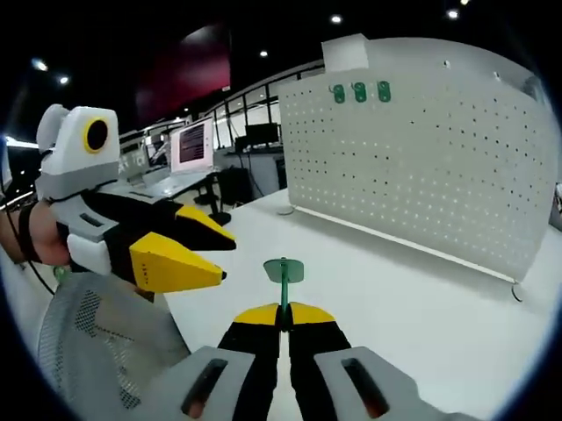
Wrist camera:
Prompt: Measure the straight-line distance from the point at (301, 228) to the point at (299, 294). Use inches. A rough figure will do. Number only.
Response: 8

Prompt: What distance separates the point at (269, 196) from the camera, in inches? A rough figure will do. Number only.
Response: 27

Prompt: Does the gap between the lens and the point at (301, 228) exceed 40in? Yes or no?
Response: No

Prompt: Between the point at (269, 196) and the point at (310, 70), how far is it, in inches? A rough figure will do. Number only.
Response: 148

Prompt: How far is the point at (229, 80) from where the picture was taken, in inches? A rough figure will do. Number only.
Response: 19

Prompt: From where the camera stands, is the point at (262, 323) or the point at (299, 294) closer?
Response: point at (262, 323)

